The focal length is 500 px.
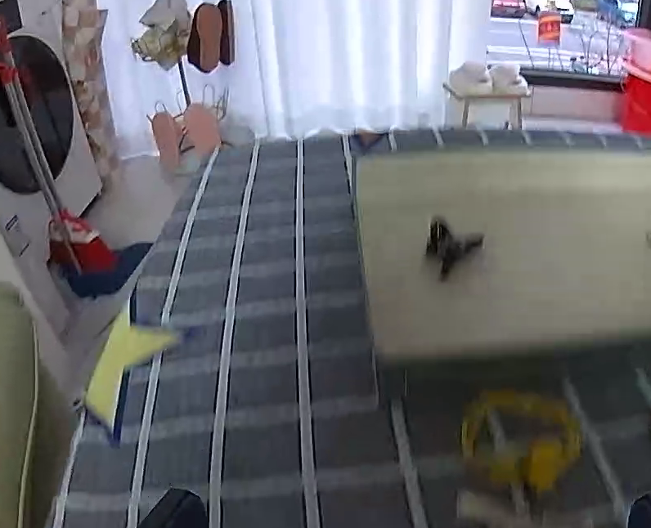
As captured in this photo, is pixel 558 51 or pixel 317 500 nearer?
pixel 317 500

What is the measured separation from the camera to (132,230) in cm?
156.5

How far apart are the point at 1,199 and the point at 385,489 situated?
55.90 inches

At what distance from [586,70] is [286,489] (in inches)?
87.40

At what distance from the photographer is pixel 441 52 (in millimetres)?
1744

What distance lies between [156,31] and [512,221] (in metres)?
1.65

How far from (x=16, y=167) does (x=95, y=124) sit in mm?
510

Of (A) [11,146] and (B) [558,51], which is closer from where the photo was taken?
(A) [11,146]

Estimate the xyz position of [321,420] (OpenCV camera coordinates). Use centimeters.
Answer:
(-0.3, 7.3, 23.0)

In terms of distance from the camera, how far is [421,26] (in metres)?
1.69

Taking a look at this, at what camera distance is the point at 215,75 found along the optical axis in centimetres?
183.2

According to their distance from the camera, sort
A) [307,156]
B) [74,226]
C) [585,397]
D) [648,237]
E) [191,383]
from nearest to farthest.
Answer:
[585,397]
[191,383]
[648,237]
[307,156]
[74,226]

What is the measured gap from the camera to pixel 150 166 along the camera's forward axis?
1.95 m

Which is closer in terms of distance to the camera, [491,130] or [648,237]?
[648,237]

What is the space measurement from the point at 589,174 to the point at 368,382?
266 millimetres

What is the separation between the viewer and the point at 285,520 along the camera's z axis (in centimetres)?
19.0

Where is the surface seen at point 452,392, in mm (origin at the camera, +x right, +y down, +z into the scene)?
(58, 59, 220)

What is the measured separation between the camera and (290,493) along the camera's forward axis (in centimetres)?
20.1

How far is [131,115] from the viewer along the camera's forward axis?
1904 millimetres

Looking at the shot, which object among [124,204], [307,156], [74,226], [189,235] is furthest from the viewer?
[124,204]

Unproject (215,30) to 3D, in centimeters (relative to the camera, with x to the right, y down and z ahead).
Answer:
(-39.6, -79.8, 156.8)

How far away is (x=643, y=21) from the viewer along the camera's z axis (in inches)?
65.29

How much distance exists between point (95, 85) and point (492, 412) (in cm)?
184.7
